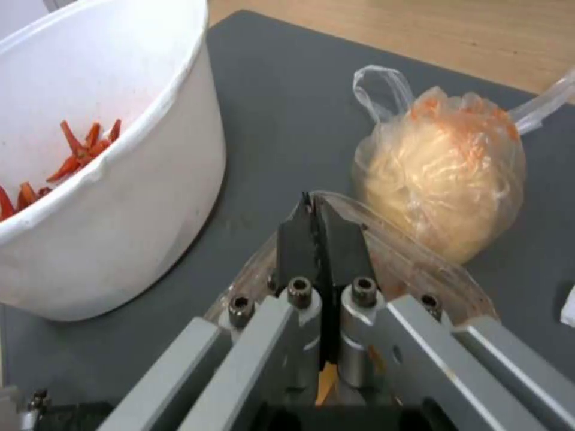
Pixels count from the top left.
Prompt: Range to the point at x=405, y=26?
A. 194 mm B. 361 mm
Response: B

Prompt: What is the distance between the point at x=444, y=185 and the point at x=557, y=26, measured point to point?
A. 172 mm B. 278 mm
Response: B

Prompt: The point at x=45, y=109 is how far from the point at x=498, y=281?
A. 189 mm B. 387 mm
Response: B

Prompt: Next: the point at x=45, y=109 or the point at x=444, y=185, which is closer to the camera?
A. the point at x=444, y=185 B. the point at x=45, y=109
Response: A

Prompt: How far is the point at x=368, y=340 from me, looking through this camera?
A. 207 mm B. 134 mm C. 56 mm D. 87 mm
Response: D

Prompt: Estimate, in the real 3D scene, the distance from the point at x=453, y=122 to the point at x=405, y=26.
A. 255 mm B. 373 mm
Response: A

